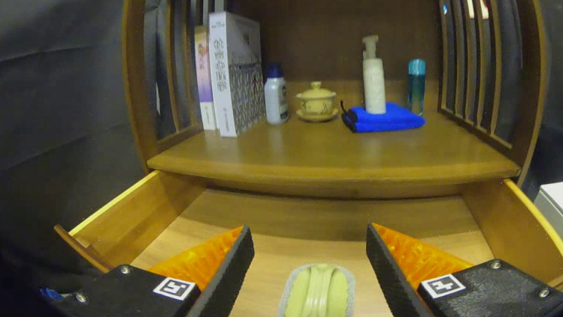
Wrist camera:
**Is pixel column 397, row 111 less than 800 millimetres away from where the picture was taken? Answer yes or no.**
Yes.

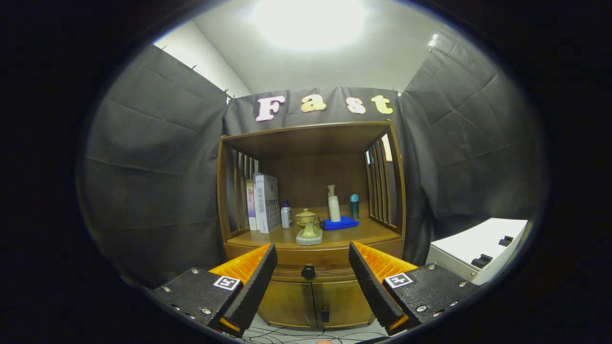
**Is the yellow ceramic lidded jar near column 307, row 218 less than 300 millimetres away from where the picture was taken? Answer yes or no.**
No.

